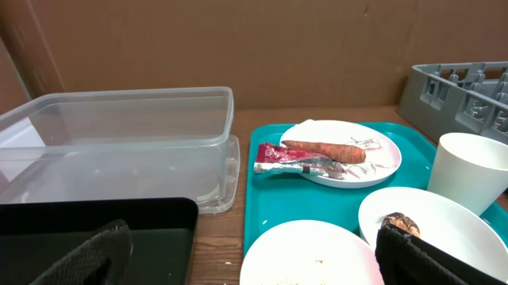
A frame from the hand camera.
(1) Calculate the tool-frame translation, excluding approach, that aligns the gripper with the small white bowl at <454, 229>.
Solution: right by 20.3 cm; down by 12.1 cm
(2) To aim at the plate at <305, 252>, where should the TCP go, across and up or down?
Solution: right by 4.8 cm; down by 12.2 cm
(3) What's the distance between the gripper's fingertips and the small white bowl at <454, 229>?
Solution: 26.7 cm
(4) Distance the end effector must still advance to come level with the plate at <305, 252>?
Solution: 9.6 cm
